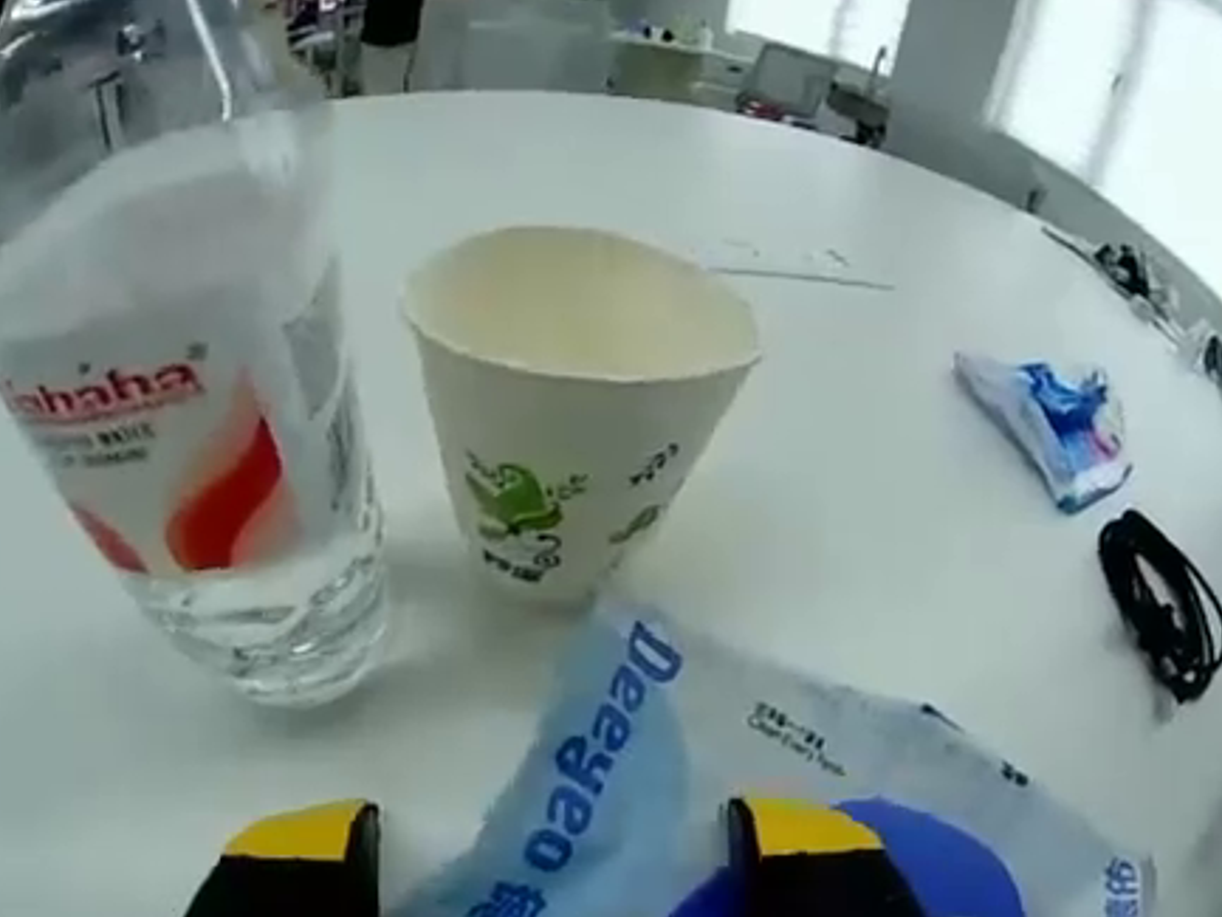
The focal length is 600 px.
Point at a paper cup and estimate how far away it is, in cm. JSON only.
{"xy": [608, 325], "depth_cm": 13.6}
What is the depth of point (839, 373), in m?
0.256
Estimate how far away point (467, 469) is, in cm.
12.2
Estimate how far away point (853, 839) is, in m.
0.086
